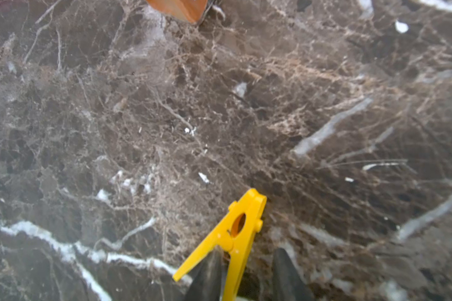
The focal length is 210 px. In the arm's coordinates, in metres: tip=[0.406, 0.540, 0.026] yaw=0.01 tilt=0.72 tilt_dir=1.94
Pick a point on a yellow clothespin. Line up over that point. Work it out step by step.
Yellow clothespin: pixel (236, 235)
Spot straight below the gripper: (246, 262)
Gap right in the image: about -0.004 m
Gap up in the image: about 0.011 m
Image right, in the arm's axes = (cos(yaw), sin(yaw)) = (cos(0.01), sin(0.01)) = (1.000, 0.010)
Image up, in the arm's axes = (-sin(yaw), cos(yaw)) = (-0.010, 1.000)
Move = gap right * image right + gap up * image up = -0.004 * (1.000, 0.010) + 0.011 * (-0.010, 1.000) = (-0.004, 0.011) m
New position = tip + move = (0.406, 0.540) + (-0.004, 0.011) = (0.402, 0.551) m
Distance to move = sqrt((-0.004)^2 + 0.011^2) = 0.012 m
Lined up before moving (within 0.02 m)? 0.012 < 0.02, so yes
